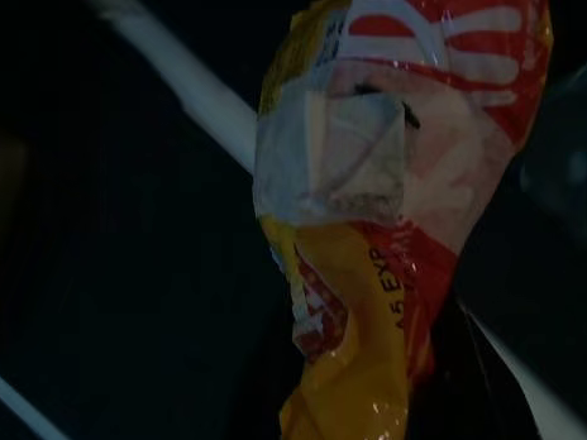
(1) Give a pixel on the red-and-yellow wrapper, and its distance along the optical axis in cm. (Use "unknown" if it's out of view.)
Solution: (406, 200), 6.5 cm
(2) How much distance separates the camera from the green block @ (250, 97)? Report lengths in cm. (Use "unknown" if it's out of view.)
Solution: unknown
